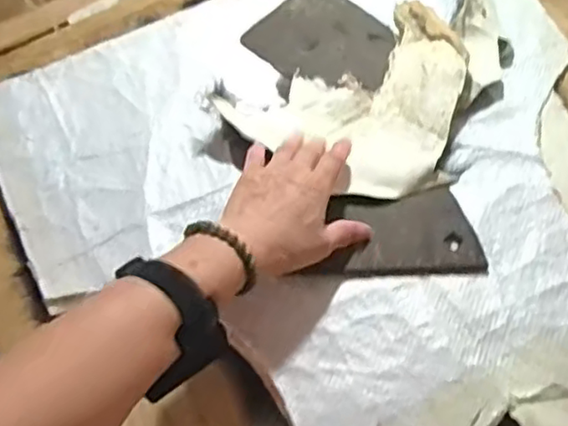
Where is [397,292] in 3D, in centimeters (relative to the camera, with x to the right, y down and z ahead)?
(9.9, 6.6, 55.1)

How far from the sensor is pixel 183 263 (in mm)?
459

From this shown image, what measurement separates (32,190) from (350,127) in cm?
31.3

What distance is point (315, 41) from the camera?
2.356 feet

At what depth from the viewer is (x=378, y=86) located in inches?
26.15

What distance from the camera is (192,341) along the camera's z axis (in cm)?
45.1

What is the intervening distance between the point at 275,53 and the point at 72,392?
453mm

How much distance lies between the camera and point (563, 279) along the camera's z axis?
0.53 m

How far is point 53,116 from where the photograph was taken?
712 millimetres

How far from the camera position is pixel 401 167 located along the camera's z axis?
0.61m

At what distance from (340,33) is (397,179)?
0.21 metres

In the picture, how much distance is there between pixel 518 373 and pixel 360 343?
0.12 metres

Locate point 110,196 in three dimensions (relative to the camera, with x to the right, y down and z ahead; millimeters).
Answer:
(-158, -18, 642)

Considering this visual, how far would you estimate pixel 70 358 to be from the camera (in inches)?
15.16

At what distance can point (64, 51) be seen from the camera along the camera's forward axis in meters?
0.78

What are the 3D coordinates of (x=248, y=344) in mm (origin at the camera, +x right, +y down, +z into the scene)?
(-25, 105, 545)

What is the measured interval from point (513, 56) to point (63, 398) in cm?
53.0

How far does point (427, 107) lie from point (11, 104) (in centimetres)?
43.3
